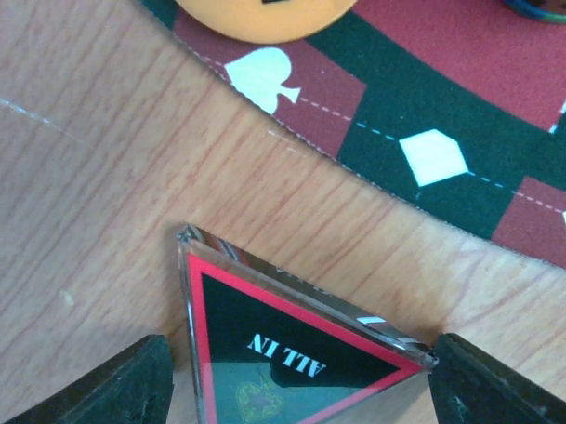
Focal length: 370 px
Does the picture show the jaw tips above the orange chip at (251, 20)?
No.
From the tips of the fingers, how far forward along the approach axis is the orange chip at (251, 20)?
The orange chip at (251, 20): 1.0 centimetres.
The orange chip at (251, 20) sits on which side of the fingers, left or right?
My answer: left.
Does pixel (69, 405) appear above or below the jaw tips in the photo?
In the photo, pixel (69, 405) is below the jaw tips.
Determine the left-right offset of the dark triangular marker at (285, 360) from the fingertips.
Probably 0.3 centimetres left.
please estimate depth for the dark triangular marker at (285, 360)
That's 8.8 centimetres.
